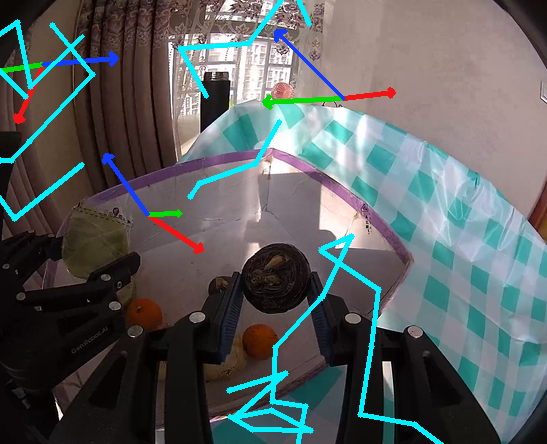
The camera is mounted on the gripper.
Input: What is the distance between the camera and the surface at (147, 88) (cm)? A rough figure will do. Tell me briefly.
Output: About 48 cm.
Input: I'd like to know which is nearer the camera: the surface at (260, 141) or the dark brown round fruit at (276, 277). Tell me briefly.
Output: The nearer one is the dark brown round fruit at (276, 277).
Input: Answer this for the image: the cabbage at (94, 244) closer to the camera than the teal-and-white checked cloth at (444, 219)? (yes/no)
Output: yes
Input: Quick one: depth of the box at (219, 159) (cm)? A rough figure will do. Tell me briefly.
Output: Its depth is about 27 cm.
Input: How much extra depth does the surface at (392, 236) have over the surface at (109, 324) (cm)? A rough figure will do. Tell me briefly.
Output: Approximately 11 cm.
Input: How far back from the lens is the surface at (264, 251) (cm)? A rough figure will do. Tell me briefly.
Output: Roughly 12 cm from the viewpoint.
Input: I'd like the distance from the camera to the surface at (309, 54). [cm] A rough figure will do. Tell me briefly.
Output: The surface at (309, 54) sits about 80 cm away.
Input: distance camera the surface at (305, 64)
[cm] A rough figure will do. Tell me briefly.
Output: 87 cm, roughly.
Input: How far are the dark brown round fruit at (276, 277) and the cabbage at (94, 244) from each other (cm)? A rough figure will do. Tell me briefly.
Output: Close to 14 cm.
